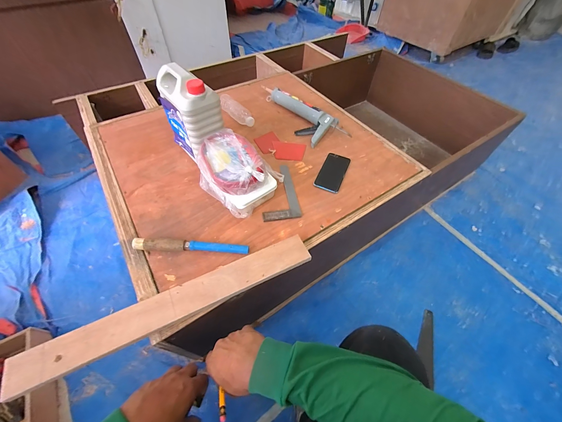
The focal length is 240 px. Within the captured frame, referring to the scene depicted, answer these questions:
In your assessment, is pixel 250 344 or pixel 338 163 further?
pixel 338 163

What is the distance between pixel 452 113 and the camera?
123.1 cm

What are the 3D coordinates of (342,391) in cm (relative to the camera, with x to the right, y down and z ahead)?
(7.5, 21.8, 28.8)

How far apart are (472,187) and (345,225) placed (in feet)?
3.133

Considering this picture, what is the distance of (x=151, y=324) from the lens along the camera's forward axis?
45.7cm

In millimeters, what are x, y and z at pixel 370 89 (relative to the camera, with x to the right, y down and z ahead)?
(554, -753, 1481)

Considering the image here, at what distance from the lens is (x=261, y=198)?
24.73 inches

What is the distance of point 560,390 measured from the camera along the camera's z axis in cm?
69.9

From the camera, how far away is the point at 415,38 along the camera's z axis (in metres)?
1.809

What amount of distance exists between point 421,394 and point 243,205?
0.462 meters

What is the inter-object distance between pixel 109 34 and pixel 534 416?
87.92 inches

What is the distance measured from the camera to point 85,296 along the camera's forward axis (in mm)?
812

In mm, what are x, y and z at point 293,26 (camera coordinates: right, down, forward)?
(113, -1672, 2165)

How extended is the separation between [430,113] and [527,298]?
0.971 meters

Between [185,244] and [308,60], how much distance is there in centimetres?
132.1

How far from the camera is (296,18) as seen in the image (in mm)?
2221

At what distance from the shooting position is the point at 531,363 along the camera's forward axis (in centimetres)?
74.9

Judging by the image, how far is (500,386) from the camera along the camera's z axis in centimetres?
71.1

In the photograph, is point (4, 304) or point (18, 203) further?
point (18, 203)

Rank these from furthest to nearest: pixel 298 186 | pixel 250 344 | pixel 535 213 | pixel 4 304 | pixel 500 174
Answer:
pixel 500 174 > pixel 535 213 > pixel 4 304 > pixel 298 186 > pixel 250 344

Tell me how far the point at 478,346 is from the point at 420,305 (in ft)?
0.625

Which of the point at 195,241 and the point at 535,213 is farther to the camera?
the point at 535,213

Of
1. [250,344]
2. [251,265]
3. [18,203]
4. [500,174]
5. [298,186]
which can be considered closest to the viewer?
[250,344]
